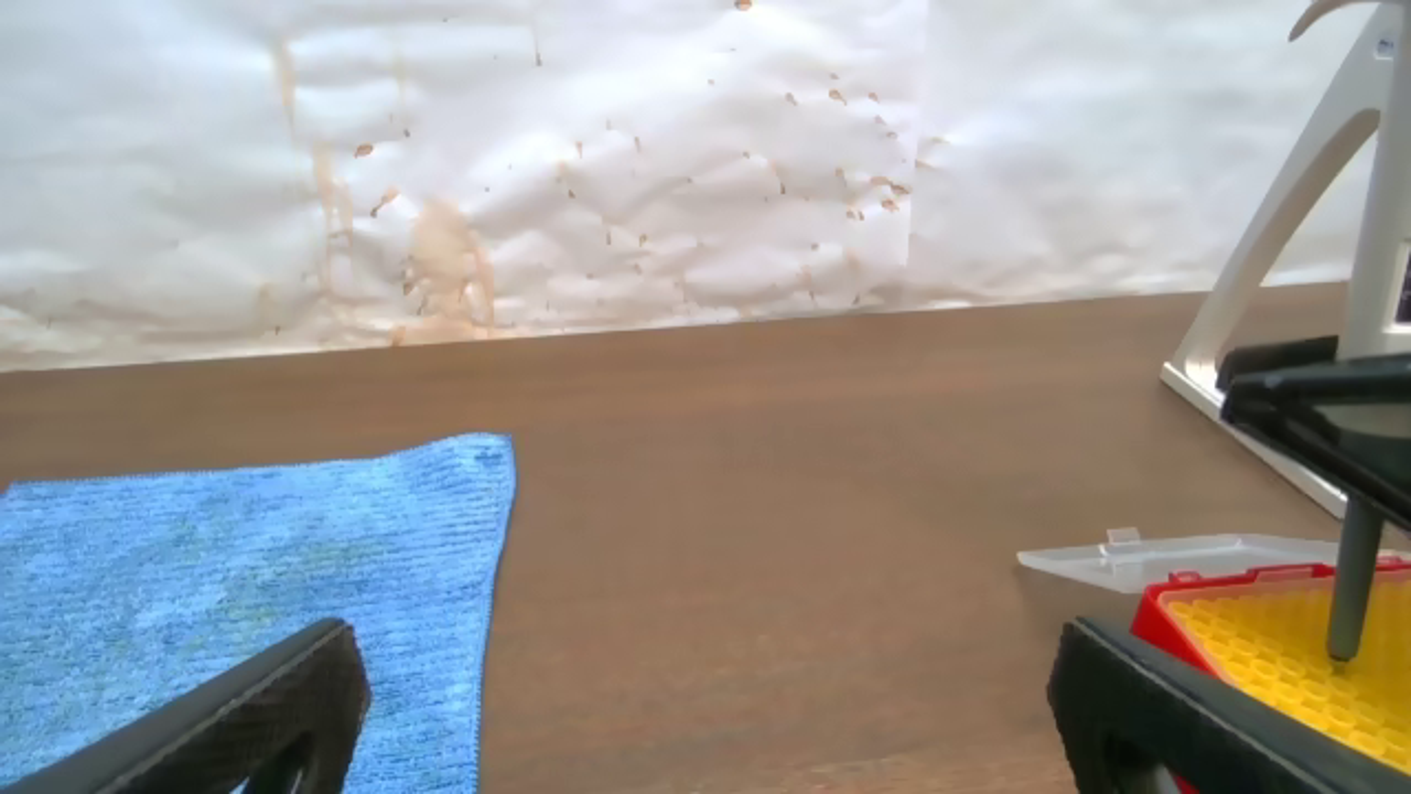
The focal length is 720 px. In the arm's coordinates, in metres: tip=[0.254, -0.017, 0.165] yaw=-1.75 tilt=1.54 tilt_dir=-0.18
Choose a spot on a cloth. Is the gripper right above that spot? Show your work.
Cloth: at (168, 570)
Where the gripper would land: below the picture
Offset right in the picture ≈ -0.280 m
Offset up in the picture ≈ 0.189 m
Picture right, in the arm's axes = (cos(yaw), sin(yaw)) = (cos(-1.75), sin(-1.75)) = (-0.178, -0.984)
Picture up, in the arm's axes = (-sin(yaw), cos(yaw)) = (0.984, -0.178)
Move = offset right × picture right + offset up × picture up = -0.280 × (-0.178, -0.984) + 0.189 × (0.984, -0.178) = (0.236, 0.242) m
New position = tip + move = (0.254, -0.017) + (0.236, 0.242) = (0.490, 0.225) m
Length of the move = √(0.236² + 0.242²) = 0.338 m
Lined up (within 0.02 m)? 0.338 ≥ 0.02, so no
